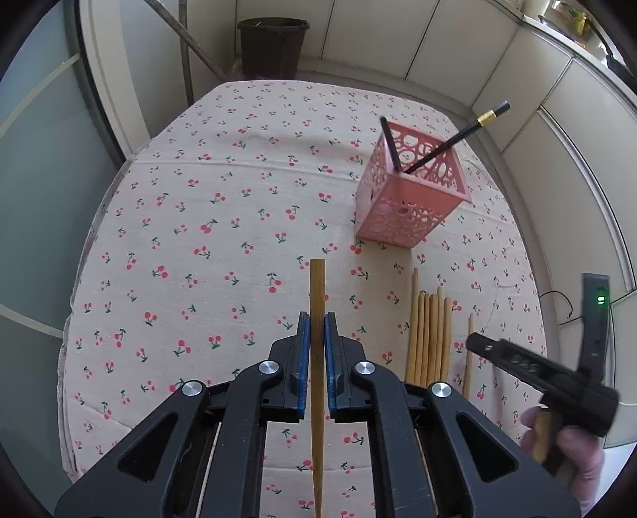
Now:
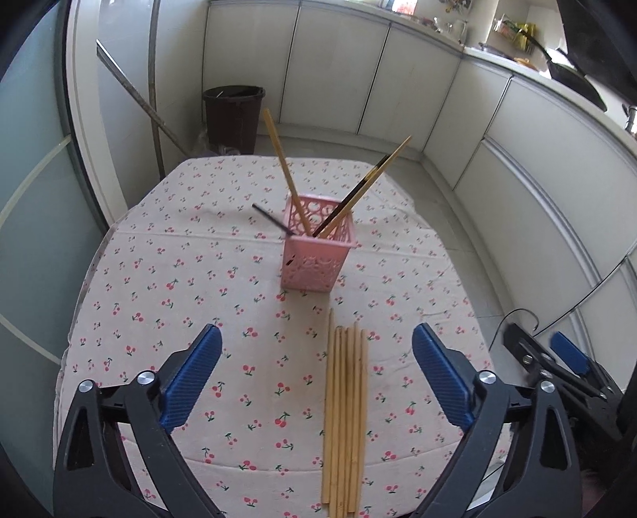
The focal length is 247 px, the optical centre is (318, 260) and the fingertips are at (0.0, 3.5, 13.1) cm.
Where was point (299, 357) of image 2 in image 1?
[378, 329]
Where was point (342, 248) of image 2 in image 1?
[454, 198]
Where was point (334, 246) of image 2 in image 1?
[444, 194]
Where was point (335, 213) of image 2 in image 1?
[435, 154]
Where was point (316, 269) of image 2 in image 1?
[410, 219]
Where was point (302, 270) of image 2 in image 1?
[393, 218]
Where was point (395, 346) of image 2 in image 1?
[475, 319]
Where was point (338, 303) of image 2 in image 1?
[421, 262]
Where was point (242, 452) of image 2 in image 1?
[302, 451]
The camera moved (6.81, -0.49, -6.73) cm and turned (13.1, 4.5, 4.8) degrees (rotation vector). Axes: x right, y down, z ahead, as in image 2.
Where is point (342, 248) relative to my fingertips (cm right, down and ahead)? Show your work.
Same point in image 1: (454, 198)
Lens distortion: too large to triangulate
Depth ≈ 25.6 cm
Right of the camera = (x - centre x) × depth / focal length = (342 - 318) × 25.6 / 247 = 2.5 cm
Down from the camera = (y - centre y) × depth / focal length = (248 - 260) × 25.6 / 247 = -1.2 cm
Offset = (right, down, depth) - fingertips = (2.5, -1.2, 25.6) - (0.0, 3.5, 13.1) = (2.5, -4.7, 12.5) cm
Between the fingers? no
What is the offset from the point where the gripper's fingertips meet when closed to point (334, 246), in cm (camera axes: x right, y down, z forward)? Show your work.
Same point in image 1: (444, 194)
Lens distortion: too large to triangulate
Depth ≈ 24.9 cm
Right of the camera = (x - centre x) × depth / focal length = (334 - 318) × 24.9 / 247 = 1.6 cm
Down from the camera = (y - centre y) × depth / focal length = (246 - 260) × 24.9 / 247 = -1.4 cm
Offset = (right, down, depth) - fingertips = (1.6, -1.4, 24.9) - (0.0, 3.5, 13.1) = (1.6, -4.9, 11.8) cm
Between the fingers? no
